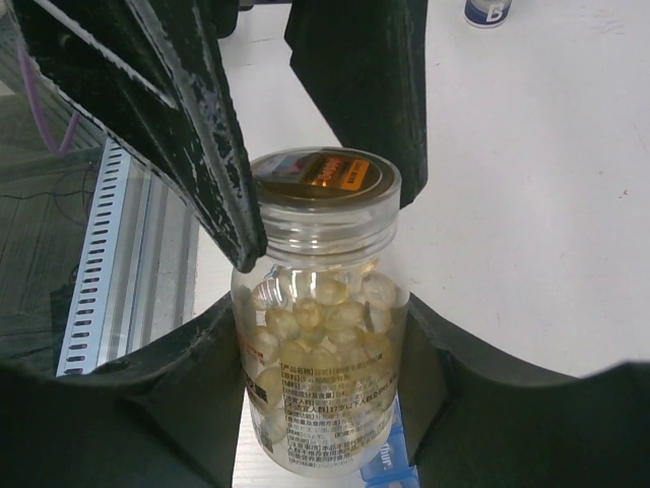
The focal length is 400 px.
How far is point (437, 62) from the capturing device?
18.06 inches

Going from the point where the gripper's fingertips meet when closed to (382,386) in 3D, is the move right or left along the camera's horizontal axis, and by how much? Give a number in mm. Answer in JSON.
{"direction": "right", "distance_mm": 17}

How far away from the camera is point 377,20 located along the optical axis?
99 mm

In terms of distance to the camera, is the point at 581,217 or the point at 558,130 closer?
the point at 581,217

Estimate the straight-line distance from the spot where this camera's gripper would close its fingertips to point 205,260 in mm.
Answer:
264

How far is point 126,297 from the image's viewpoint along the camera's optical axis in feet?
1.255

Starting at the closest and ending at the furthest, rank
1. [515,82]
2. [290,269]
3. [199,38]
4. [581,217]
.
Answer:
[199,38] < [290,269] < [581,217] < [515,82]

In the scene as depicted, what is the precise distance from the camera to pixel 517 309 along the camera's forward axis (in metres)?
0.332

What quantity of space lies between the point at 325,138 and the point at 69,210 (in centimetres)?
116.8

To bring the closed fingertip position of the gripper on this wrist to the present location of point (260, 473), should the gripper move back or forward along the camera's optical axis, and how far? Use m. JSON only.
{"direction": "forward", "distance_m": 0.154}

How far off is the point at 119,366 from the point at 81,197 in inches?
54.72

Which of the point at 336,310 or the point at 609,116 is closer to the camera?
the point at 336,310

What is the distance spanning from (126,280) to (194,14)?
37.6cm

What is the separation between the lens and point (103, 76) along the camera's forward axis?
0.095m

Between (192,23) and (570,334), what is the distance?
353mm

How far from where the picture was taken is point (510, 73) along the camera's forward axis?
0.440 meters

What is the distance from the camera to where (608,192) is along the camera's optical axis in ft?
1.201

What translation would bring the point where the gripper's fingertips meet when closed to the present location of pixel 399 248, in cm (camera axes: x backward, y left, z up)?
(-21.8, -6.9, 1.6)

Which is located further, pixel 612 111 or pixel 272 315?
pixel 612 111

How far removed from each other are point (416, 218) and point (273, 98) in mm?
226

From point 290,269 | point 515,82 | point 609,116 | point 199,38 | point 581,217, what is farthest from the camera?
point 515,82

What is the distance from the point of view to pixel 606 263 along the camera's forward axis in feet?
1.112

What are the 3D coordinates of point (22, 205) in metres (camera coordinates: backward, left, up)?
(-1.295, 1.006, 0.136)

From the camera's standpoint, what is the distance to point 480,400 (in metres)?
0.064

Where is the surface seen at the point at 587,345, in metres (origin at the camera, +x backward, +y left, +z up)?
(-0.314, -0.209, -0.079)

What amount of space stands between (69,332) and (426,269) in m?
0.340

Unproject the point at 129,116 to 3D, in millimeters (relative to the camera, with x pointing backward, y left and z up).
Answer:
(-95, 48, 32)
